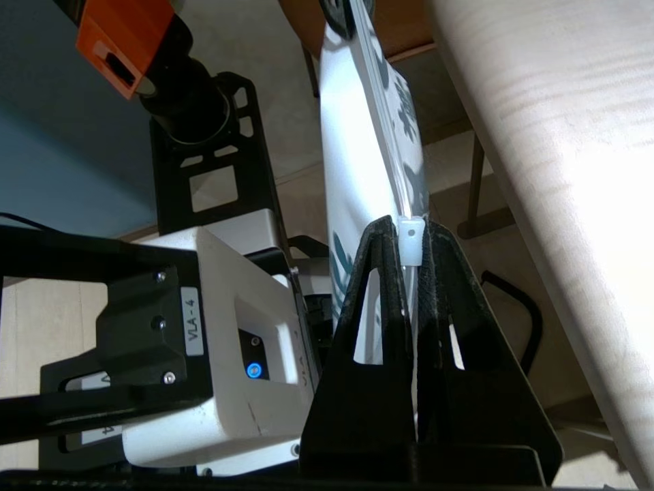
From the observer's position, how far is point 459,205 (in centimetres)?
108.7

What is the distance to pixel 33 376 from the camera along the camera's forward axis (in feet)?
4.225

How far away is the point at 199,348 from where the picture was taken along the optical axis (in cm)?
25.5

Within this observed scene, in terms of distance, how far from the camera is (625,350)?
24.7 cm

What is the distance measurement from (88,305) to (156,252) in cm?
119.7

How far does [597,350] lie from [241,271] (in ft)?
0.860

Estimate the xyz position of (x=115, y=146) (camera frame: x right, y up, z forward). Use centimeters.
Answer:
(-47.2, 22.4, 103.2)

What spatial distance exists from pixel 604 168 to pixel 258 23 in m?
1.507

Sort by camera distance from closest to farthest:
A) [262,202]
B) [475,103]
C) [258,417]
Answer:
[258,417] < [475,103] < [262,202]

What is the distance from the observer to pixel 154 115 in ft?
1.780

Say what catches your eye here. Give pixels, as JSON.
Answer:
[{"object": "white slider", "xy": [412, 241]}, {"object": "bag", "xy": [353, 149]}]

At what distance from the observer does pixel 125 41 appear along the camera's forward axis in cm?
43.2

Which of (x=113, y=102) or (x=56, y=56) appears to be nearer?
(x=56, y=56)

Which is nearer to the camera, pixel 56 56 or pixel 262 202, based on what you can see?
pixel 262 202

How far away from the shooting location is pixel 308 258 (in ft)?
2.968

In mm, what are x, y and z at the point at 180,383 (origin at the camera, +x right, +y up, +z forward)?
(-77, -73, 241)

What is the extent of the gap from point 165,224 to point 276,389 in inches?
11.81

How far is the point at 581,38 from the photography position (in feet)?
1.011
